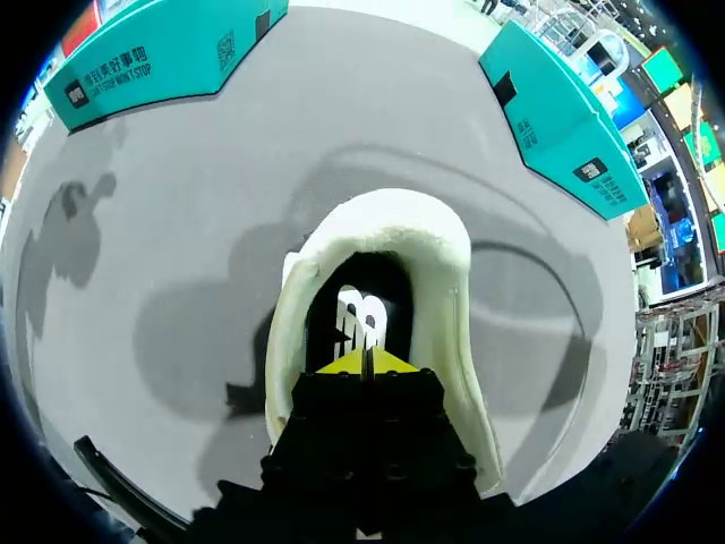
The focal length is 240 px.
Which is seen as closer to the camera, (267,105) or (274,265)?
(274,265)

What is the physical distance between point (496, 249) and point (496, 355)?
105mm

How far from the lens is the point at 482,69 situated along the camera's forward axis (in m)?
0.325

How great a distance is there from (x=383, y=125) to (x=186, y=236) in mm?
208

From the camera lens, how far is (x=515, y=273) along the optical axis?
219 millimetres

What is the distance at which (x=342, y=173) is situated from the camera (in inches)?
7.56

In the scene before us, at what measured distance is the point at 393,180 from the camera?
203 millimetres

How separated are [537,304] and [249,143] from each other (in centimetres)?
33.8

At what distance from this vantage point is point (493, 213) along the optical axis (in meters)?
0.227

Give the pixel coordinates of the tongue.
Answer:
[360, 322]

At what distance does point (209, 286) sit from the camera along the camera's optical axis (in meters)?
0.147

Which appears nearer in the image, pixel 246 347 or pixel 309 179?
pixel 246 347

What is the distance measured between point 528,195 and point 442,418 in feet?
0.985

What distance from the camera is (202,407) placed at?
0.404ft

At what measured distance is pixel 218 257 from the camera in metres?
0.153

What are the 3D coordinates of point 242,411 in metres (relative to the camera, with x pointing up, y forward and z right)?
(-0.110, 0.132, -0.091)

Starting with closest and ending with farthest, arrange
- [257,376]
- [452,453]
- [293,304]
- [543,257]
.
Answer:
[452,453], [293,304], [257,376], [543,257]

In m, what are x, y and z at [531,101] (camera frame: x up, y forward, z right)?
(0.232, 0.230, 0.238)

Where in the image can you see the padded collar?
(448, 329)
